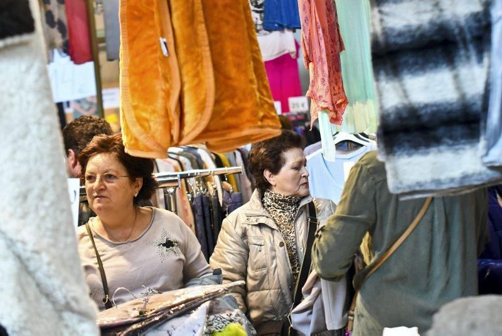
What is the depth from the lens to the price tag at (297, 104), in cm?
645.5
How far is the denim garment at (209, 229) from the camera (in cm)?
399.8
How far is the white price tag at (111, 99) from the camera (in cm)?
566.4
